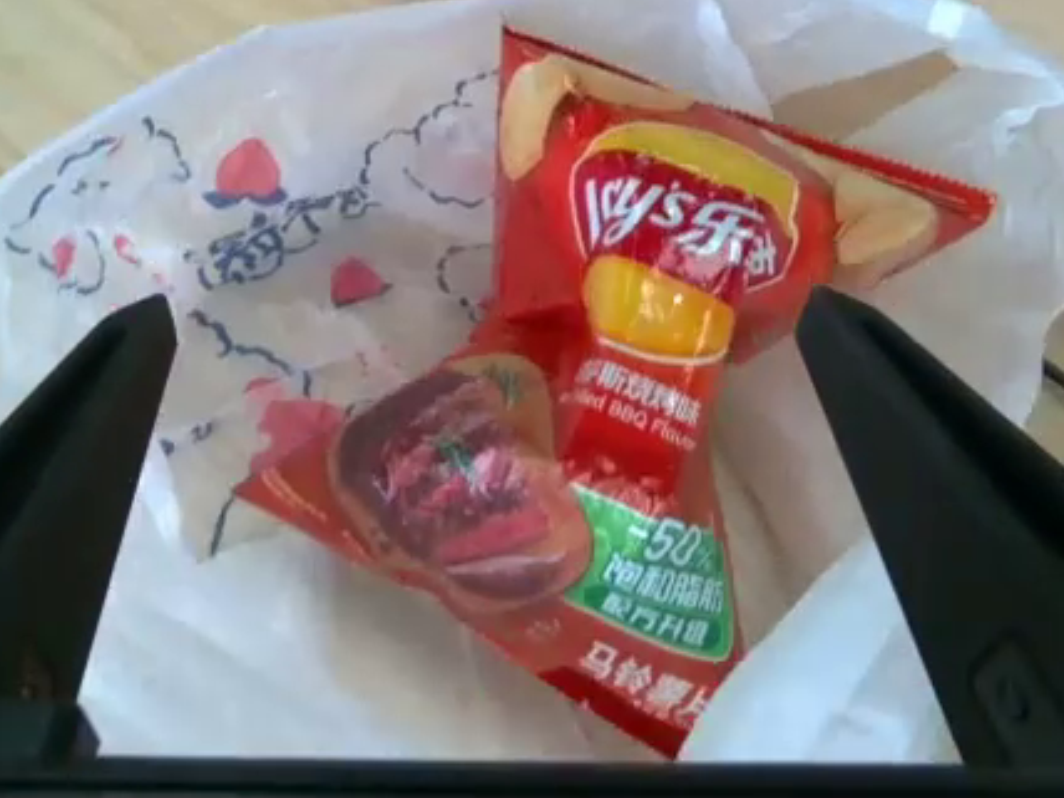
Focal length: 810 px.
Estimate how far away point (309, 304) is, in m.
0.331
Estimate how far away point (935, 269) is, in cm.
25.9
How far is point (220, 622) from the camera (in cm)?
26.7
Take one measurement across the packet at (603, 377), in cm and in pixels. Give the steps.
True size: about 17.3 cm
Opposite edges: (462, 618), (755, 119)
Apparent size = sqrt((755 - 462)^2 + (618 - 119)^2) = 579 px
